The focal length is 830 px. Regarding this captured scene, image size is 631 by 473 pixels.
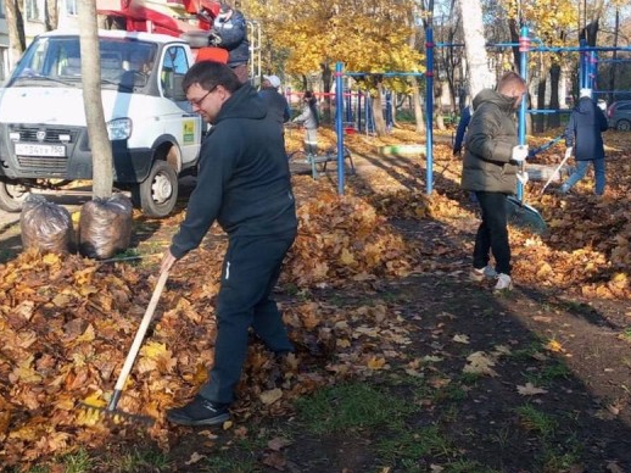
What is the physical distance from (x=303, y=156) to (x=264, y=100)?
15.9 meters

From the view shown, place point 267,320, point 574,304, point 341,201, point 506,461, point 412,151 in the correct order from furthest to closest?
point 412,151, point 341,201, point 574,304, point 267,320, point 506,461

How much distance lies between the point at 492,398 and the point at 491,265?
3.13 metres

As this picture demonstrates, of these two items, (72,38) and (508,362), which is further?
(72,38)

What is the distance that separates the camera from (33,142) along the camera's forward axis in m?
9.86

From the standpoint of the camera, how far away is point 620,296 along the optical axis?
6.71 meters

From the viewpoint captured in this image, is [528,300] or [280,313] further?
[528,300]

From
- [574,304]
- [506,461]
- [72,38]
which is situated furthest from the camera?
[72,38]

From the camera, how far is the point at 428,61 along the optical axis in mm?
12045

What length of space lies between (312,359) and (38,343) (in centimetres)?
163

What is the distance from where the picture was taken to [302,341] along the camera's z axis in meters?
5.18

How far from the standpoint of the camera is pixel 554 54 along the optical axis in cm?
3103

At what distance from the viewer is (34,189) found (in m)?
11.7

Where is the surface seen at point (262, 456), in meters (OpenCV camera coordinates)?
(-0.26, 1.07, 4.02)

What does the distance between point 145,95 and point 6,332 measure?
20.0 feet

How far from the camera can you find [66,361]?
467 cm

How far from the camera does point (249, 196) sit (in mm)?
4348

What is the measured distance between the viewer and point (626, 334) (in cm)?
556

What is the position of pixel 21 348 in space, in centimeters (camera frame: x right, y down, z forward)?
(-164, 62, 460)

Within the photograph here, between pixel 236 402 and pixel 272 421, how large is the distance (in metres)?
0.28

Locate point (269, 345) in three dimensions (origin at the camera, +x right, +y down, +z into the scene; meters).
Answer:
(-0.27, 0.65, 4.94)

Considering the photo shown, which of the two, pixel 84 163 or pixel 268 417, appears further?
pixel 84 163

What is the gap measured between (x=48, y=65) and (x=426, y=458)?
27.9 feet
